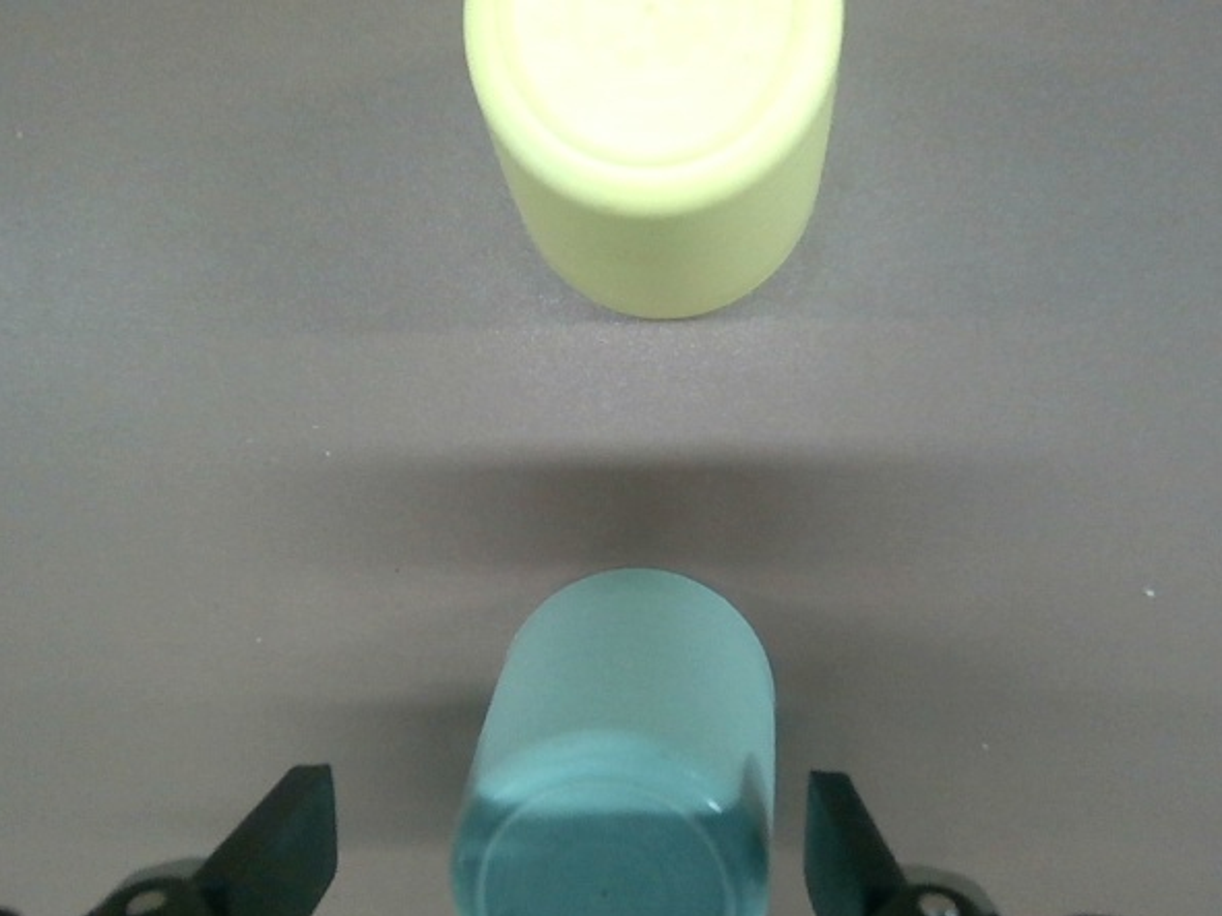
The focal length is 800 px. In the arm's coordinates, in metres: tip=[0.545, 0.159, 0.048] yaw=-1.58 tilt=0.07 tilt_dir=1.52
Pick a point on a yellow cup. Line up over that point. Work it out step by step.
Yellow cup: pixel (660, 125)
Spot straight below the gripper: (579, 790)
Gap right in the image ≈ 0.019 m
Gap up in the image ≈ 0.119 m
Image right, in the arm's axes = (cos(yaw), sin(yaw)) = (cos(-1.58), sin(-1.58)) = (-0.009, -1.000)
Image up, in the arm's axes = (-sin(yaw), cos(yaw)) = (1.000, -0.009)
Move = gap right × image right + gap up × image up = 0.019 × (-0.009, -1.000) + 0.119 × (1.000, -0.009) = (0.119, -0.020) m
Target = tip + move = (0.545, 0.159) + (0.119, -0.020) = (0.664, 0.139) m
Length of the move = √(0.119² + (-0.020)²) = 0.121 m
Lined up before the move (within 0.02 m)? 0.121 ≥ 0.02, so no
